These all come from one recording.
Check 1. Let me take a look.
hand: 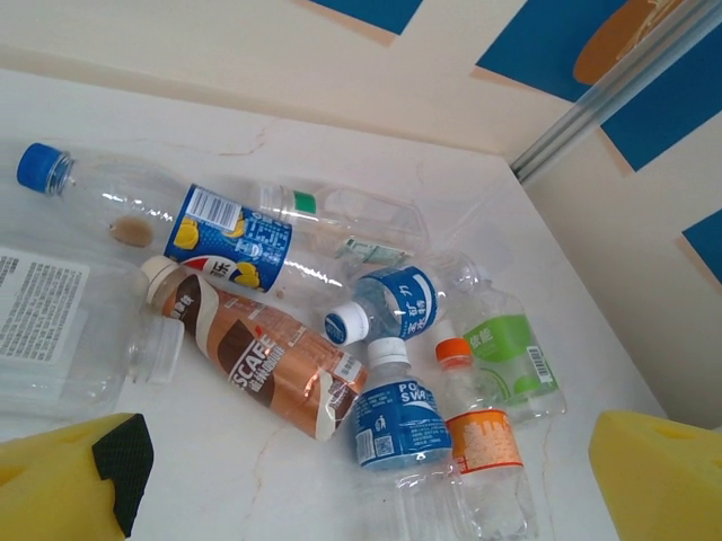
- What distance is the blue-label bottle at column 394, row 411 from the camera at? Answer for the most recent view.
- Depth: 29.4 cm.
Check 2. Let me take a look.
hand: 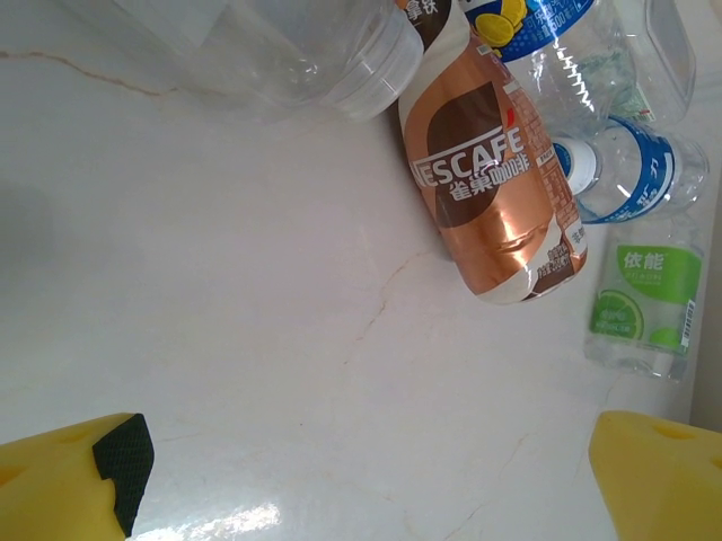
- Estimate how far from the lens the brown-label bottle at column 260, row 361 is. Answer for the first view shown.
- Roughly 27.0 cm.
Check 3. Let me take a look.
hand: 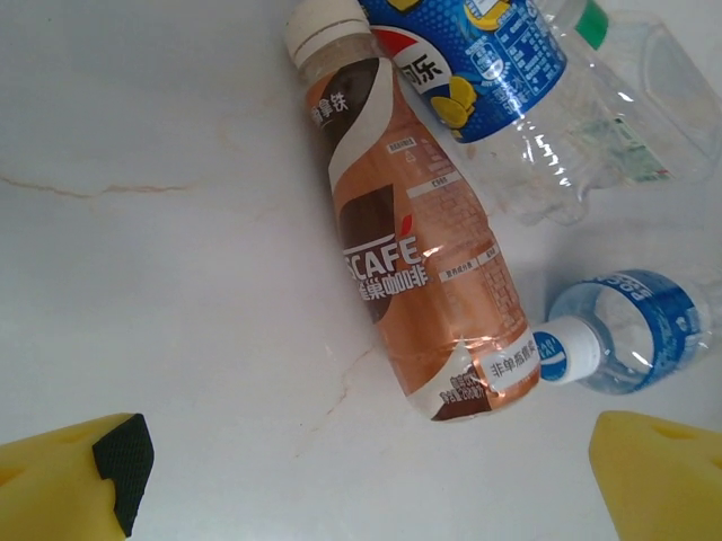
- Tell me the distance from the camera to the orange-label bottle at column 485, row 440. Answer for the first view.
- The depth is 32.3 cm.
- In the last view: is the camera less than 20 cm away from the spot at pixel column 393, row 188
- Yes.
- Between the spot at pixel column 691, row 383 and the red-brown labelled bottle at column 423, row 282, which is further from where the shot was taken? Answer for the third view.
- Probably the spot at pixel column 691, row 383.
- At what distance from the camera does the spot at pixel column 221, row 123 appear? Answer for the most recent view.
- Its depth is about 17.0 cm.
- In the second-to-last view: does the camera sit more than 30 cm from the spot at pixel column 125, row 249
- No.
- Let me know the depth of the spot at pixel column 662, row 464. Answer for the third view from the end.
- The camera is 7.2 cm from the spot at pixel column 662, row 464.
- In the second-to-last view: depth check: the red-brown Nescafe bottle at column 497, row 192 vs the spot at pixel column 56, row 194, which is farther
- The farther one is the red-brown Nescafe bottle at column 497, row 192.
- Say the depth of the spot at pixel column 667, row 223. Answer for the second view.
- I'd say 32.5 cm.
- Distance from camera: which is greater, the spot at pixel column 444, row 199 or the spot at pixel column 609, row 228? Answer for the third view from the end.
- The spot at pixel column 609, row 228 is further away.
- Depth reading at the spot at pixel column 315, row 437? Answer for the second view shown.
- It's about 18.8 cm away.
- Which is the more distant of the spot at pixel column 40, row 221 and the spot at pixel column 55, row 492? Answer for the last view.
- The spot at pixel column 40, row 221, by depth.
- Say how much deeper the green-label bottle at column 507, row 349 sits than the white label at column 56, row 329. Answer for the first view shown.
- Around 17.9 cm, I think.
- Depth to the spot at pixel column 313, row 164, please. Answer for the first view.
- Depth: 47.7 cm.
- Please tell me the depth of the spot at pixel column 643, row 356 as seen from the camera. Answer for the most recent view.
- Its depth is about 21.6 cm.
